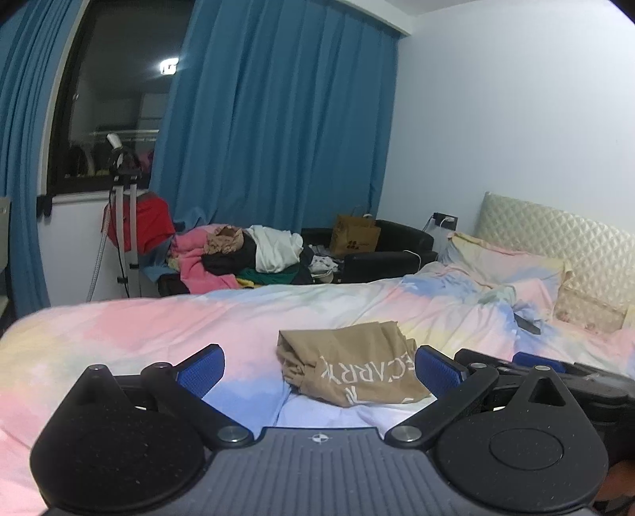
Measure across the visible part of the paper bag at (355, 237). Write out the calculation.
True span ≈ 30.7 cm
Opposite edges: (332, 235), (378, 239)
Span in the image = √((378 − 332)² + (239 − 235)²) = 46 px
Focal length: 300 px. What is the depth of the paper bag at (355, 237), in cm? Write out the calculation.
Distance = focal length × true span ÷ span in the image = 300 × 30.7 ÷ 46 = 200.2 cm
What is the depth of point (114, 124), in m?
1.356
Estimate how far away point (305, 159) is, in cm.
181.9
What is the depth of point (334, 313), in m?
0.746
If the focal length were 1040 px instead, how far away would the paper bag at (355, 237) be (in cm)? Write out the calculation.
Distance = focal length × true span ÷ span in the image = 1040 × 30.7 ÷ 46 = 694.1 cm
